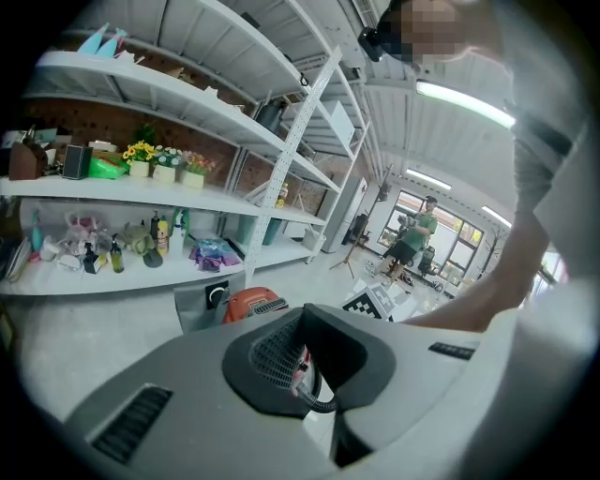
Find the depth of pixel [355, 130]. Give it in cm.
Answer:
~235.9 cm
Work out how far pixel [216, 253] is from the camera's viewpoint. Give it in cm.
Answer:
~83.3 cm
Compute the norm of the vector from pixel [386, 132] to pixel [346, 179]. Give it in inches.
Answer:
~88.9 in
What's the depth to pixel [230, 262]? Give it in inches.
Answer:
~35.3 in
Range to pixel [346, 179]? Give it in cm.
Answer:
~159.0 cm
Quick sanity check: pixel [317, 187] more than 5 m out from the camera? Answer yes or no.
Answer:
No
